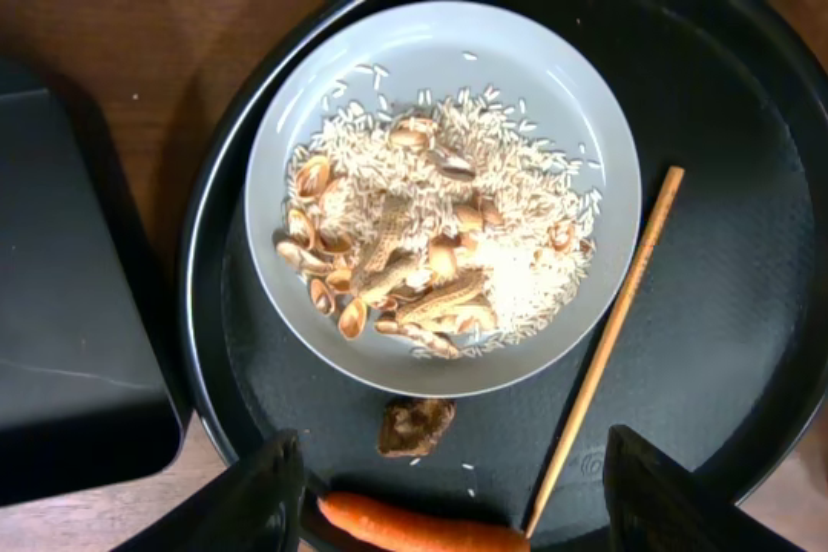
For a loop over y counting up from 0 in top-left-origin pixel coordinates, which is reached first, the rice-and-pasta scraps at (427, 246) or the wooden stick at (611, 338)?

the rice-and-pasta scraps

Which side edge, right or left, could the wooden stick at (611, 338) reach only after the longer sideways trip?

left

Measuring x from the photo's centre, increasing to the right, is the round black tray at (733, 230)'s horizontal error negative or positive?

positive

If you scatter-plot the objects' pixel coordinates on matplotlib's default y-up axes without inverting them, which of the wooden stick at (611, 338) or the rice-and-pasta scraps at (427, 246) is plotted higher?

the wooden stick

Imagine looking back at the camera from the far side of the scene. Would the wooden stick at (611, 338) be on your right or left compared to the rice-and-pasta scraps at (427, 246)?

left

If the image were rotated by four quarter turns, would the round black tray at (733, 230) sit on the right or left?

right

